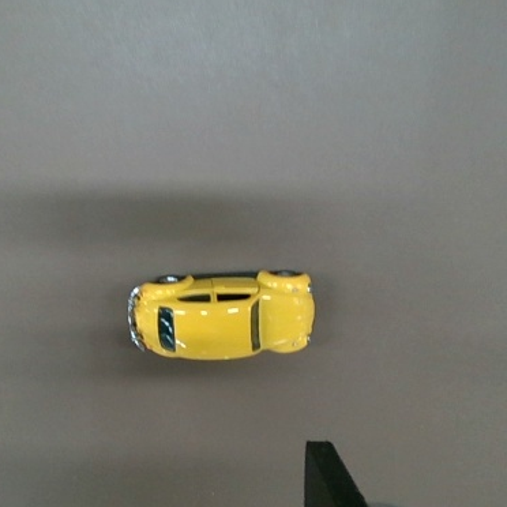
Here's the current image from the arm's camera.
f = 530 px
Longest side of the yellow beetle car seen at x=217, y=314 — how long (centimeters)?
10.9 cm
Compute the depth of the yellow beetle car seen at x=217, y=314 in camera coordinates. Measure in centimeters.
29.0 cm
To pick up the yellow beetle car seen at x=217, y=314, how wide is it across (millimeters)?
50 mm
